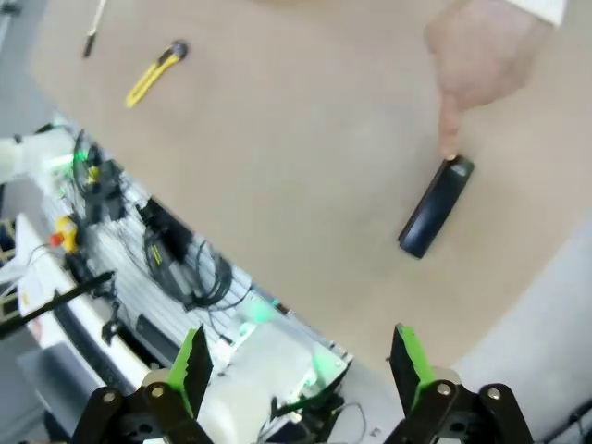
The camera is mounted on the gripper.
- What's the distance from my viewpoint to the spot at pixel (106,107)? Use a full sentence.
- The spot at pixel (106,107) has a depth from the camera of 0.520 metres.
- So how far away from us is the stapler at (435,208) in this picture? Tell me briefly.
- The camera depth at the stapler at (435,208) is 0.312 metres.
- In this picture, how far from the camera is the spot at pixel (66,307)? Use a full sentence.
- The estimated depth of the spot at pixel (66,307) from the camera is 0.873 metres.
